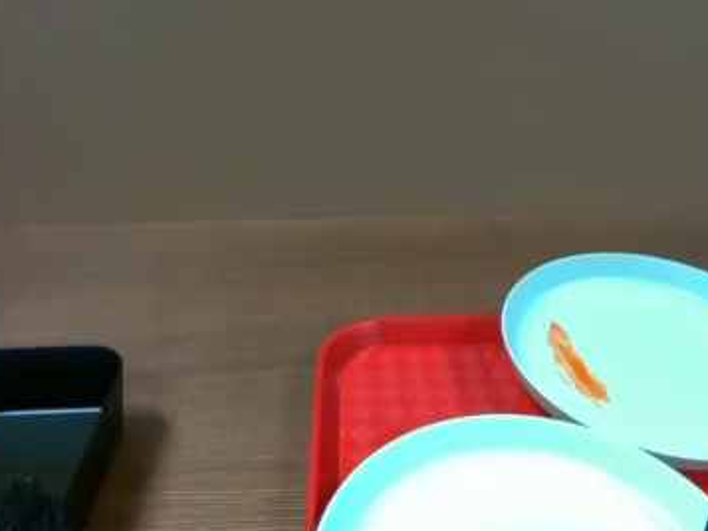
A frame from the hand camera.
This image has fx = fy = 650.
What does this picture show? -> It shows two light blue plates on a red tray, with a black container off to the left on a wooden-looking table.
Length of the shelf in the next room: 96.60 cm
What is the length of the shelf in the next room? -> 96.60 cm
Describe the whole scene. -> A brown wood-grain table stands against a plain greyish-brown background. On the right, two pale blue plates rest on a red tray, and one of them has an orange smear on it. A black container is partly visible at the left edge.
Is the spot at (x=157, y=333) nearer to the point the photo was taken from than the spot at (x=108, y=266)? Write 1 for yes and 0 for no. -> 1
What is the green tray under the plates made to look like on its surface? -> The tray under the plates is red, not green, and its surface has a textured pattern.
